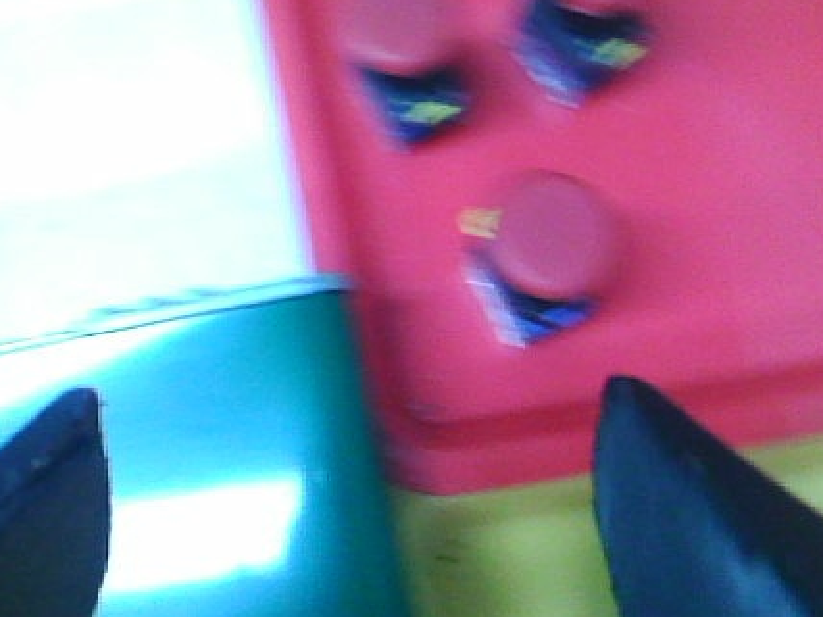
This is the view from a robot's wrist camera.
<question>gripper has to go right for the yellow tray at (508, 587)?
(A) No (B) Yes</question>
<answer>(B) Yes</answer>
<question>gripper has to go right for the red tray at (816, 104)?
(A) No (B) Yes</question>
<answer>(B) Yes</answer>
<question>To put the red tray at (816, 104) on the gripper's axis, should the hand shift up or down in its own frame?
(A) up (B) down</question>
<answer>(B) down</answer>
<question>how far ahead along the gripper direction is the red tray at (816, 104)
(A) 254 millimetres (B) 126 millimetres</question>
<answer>(A) 254 millimetres</answer>
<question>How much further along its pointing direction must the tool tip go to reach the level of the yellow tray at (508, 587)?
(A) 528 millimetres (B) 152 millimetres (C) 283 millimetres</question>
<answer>(B) 152 millimetres</answer>
